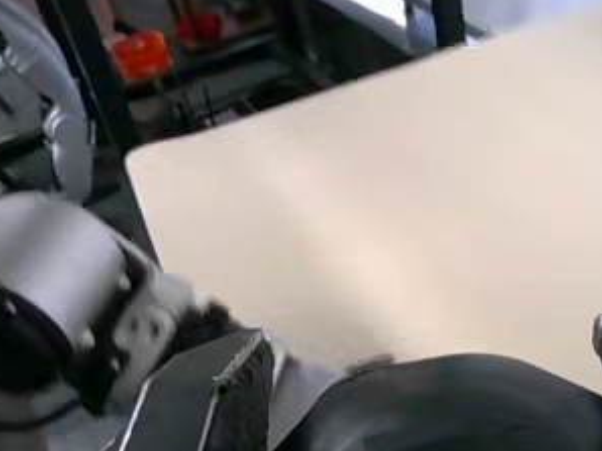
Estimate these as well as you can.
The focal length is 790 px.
pixel (285, 195) camera range (inches) ... 26.1
distance from camera to pixel (1, 267) (inches) ... 12.5
measured depth of pixel (41, 201) (inches) ... 13.6
range to pixel (578, 435) (inches) ... 2.9
farther target (pixel (51, 314), pixel (180, 185)) ... pixel (180, 185)
camera depth of pixel (582, 419) (inches) ... 3.0
point-to-point distance pixel (180, 185)–pixel (582, 419) (inches) ... 26.0
line length pixel (51, 314) to pixel (578, 435) (inches) ... 10.7
